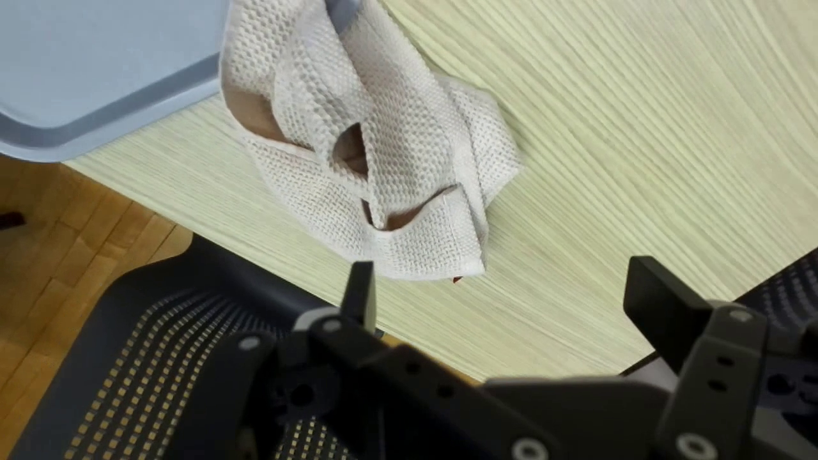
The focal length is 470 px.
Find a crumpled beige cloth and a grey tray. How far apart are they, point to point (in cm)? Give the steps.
Crumpled beige cloth: at (409, 147), depth ≈ 32.3 cm
Grey tray: at (109, 58), depth ≈ 31.0 cm
Difference in the image plane ≈ 20.7 cm
Depth difference = 32.3 - 31.0 = 1.3 cm
Distance = √(difference in the image plane² + depth difference²) = √(20.7² + 1.3²) = 20.7 cm
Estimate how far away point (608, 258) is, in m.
0.436
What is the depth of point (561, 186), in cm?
38.8
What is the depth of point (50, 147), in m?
0.328
